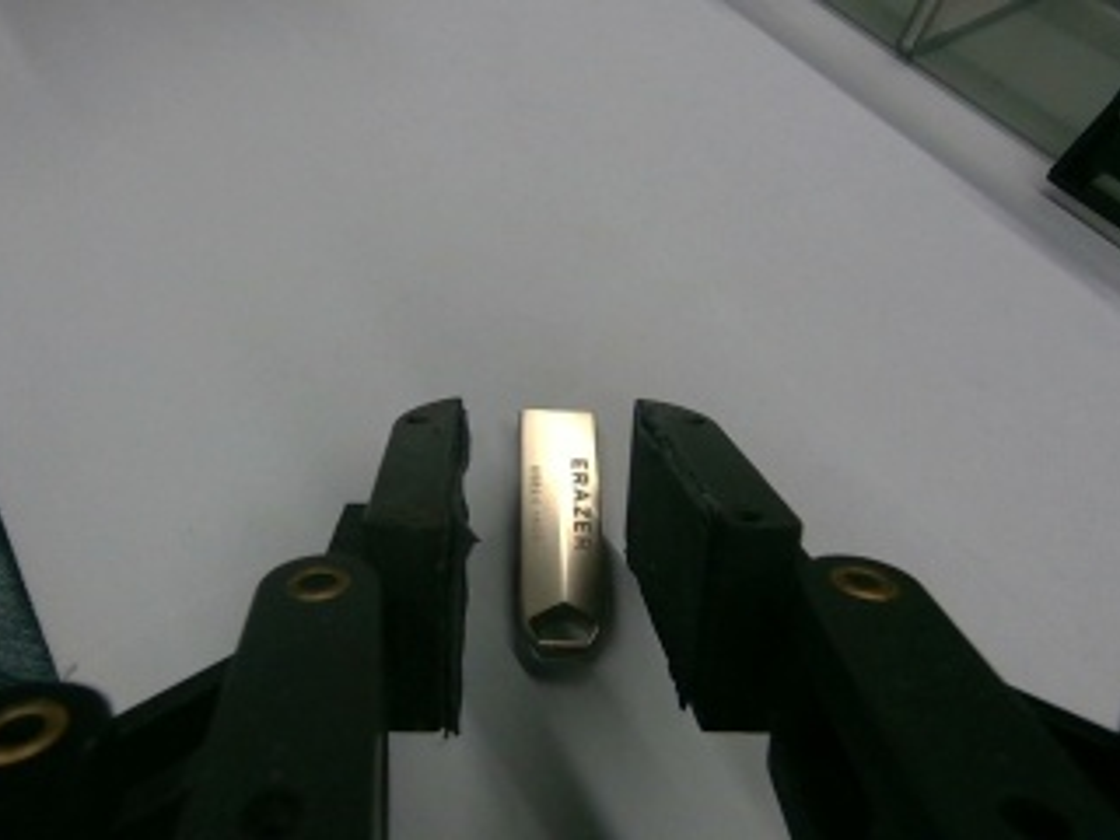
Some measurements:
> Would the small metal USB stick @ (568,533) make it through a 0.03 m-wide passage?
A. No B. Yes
B.
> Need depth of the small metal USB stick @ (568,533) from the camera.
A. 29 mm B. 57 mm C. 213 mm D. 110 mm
D.
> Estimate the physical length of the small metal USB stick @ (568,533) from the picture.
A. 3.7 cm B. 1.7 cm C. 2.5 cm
A.
